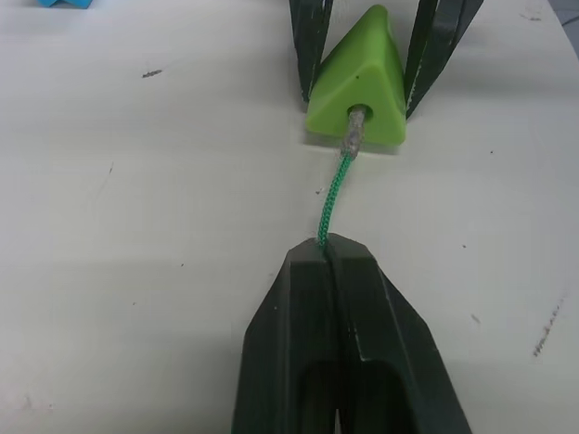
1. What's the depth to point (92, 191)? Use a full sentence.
The camera is separated from point (92, 191) by 0.121 metres.
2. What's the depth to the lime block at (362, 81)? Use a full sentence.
The camera is separated from the lime block at (362, 81) by 0.105 metres.
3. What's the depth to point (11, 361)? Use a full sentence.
The camera is separated from point (11, 361) by 0.096 metres.
